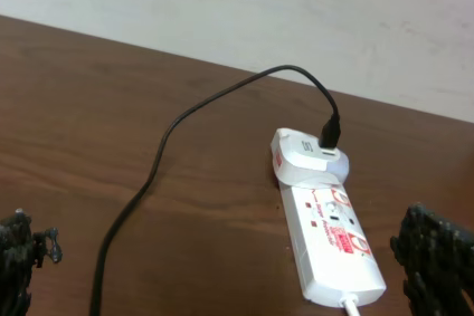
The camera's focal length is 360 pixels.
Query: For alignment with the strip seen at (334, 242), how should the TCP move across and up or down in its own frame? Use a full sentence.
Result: The gripper should go 10.4 centimetres to the right and 15.1 centimetres down.
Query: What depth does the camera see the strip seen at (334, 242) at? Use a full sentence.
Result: The camera depth at the strip seen at (334, 242) is 30.0 centimetres.
